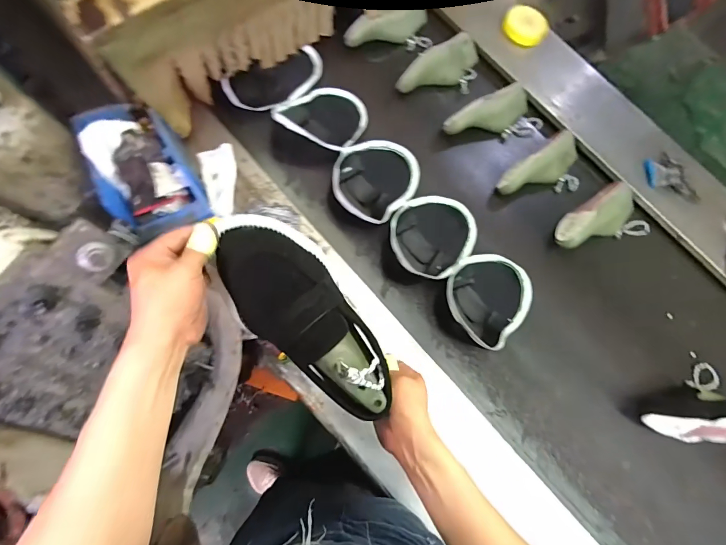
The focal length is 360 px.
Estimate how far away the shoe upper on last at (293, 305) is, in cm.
38.6
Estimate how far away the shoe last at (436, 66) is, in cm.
89.6
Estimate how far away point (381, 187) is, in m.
0.781
